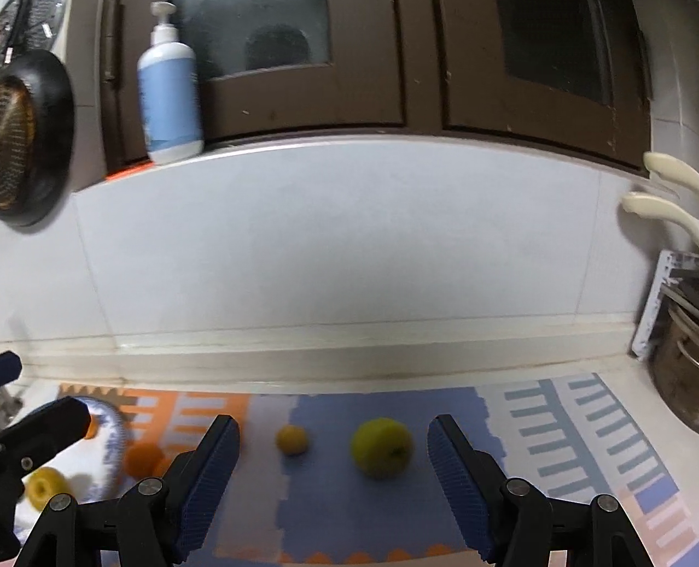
1. Is the small yellow fruit at (292, 439) nearer the camera than the point at (386, 458) is?
No.
2. How far is the green-yellow apple at (382, 447) from me, looking through this camera in mm? Roughly is fine. Leave out the unit.
223
3. please estimate depth for the patterned mat at (575, 444)
I need it in mm. Roughly is fine. Leave out the unit.
242
4. Which object has the greater depth, the point at (462, 203) or the point at (297, 382)?
point at (297, 382)
5. If I'm looking through this camera, how far away is the point at (106, 157) in mm? Roughly is fine. Leave out the unit.
320
6. Depth check: is the point at (611, 323) in front of the point at (381, 181) from the camera's point of view?
No.
7. At what distance from the camera does the point at (604, 264) appear in mm? Roughly is fine. Leave out the unit.
329
8. How far is the green-yellow apple at (382, 447) from the patterned mat at (575, 444) in mm? Roughly is fine. Leave out the unit.
198
